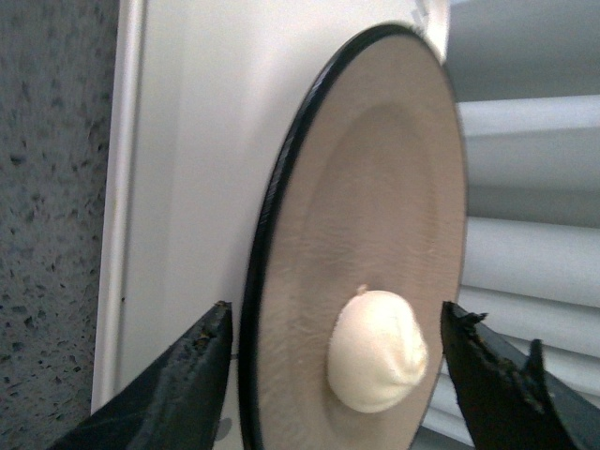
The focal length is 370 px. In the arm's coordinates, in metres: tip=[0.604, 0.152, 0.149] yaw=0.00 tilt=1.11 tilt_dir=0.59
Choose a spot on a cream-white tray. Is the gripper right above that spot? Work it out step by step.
Cream-white tray: at (179, 187)
Spot straight below the gripper: (184, 292)
Gap right in the image ≈ -0.005 m
Gap up in the image ≈ 0.036 m
Image right, in the arm's axes = (cos(yaw), sin(yaw)) = (cos(0.00), sin(0.00)) = (1.000, 0.000)
Image up, in the arm's axes = (-sin(yaw), cos(yaw)) = (0.000, 1.000)
Move = gap right × image right + gap up × image up = -0.005 × (1.000, 0.000) + 0.036 × (0.000, 1.000) = (-0.005, 0.036) m
New position = tip + move = (0.604, 0.152) + (-0.005, 0.036) = (0.599, 0.188) m
Distance to move = √((-0.005)² + 0.036²) = 0.036 m
Lined up (within 0.02 m)? 0.036 ≥ 0.02, so no
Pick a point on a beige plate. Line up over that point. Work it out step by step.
Beige plate: at (375, 196)
Spot straight below the gripper: (184, 292)
Gap right in the image ≈ 0.095 m
Gap up in the image ≈ 0.040 m
Image right, in the arm's axes = (cos(yaw), sin(yaw)) = (cos(0.00), sin(0.00)) = (1.000, 0.000)
Image up, in the arm's axes = (-sin(yaw), cos(yaw)) = (0.000, 1.000)
Move = gap right × image right + gap up × image up = 0.095 × (1.000, 0.000) + 0.040 × (0.000, 1.000) = (0.095, 0.040) m
New position = tip + move = (0.604, 0.152) + (0.095, 0.040) = (0.699, 0.192) m
Distance to move = √(0.095² + 0.040²) = 0.103 m
Lined up to begin with (within 0.02 m)? 0.103 ≥ 0.02, so no
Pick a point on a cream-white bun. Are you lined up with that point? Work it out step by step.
Cream-white bun: at (377, 352)
Spot straight below the gripper: (184, 292)
Gap right in the image ≈ 0.064 m
Gap up in the image ≈ -0.030 m
Image right, in the arm's axes = (cos(yaw), sin(yaw)) = (cos(0.00), sin(0.00)) = (1.000, 0.000)
Image up, in the arm's axes = (-sin(yaw), cos(yaw)) = (0.000, 1.000)
Move = gap right × image right + gap up × image up = 0.064 × (1.000, 0.000) + (-0.030) × (0.000, 1.000) = (0.064, -0.030) m
New position = tip + move = (0.604, 0.152) + (0.064, -0.030) = (0.668, 0.122) m
Distance to move = √(0.064² + (-0.030)²) = 0.071 m
Lined up (within 0.02 m)? 0.071 ≥ 0.02, so no
